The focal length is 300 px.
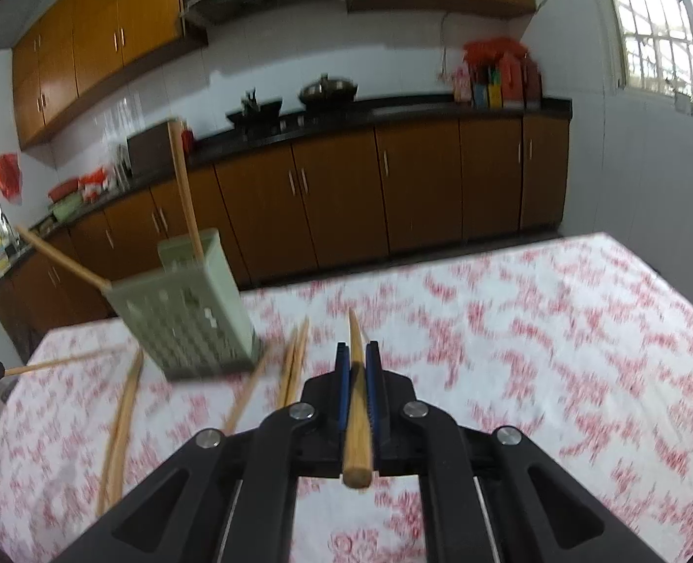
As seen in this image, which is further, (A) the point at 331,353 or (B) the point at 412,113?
(B) the point at 412,113

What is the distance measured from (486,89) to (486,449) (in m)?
2.034

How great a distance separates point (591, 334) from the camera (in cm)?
26.1

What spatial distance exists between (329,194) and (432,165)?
52.2 centimetres

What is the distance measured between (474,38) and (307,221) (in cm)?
169.9

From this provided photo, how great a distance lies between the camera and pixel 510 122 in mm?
1231

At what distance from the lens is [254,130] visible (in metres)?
1.401

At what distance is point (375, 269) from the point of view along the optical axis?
1621 millimetres

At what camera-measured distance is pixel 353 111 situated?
158.4cm

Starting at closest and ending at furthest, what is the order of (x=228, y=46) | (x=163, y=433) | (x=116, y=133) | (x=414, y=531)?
(x=414, y=531) → (x=163, y=433) → (x=228, y=46) → (x=116, y=133)

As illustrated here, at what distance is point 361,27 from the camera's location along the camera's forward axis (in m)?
1.376

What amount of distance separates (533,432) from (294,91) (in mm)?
1955

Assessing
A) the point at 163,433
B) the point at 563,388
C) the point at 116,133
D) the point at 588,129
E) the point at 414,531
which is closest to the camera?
the point at 414,531

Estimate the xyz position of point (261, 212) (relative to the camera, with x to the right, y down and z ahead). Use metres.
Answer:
(-0.415, -0.335, 1.413)

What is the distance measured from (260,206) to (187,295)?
1.240 metres

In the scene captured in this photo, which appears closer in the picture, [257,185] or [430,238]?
[257,185]

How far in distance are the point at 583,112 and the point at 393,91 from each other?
117.7 centimetres

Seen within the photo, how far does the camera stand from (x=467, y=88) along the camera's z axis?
59.84 inches

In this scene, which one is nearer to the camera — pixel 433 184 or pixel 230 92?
pixel 433 184

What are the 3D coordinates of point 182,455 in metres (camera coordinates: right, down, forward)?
(-0.042, 0.044, 0.060)

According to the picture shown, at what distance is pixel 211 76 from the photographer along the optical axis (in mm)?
1451

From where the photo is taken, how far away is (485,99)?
4.865 ft

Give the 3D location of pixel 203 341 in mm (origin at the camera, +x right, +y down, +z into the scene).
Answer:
(-147, 62, 283)
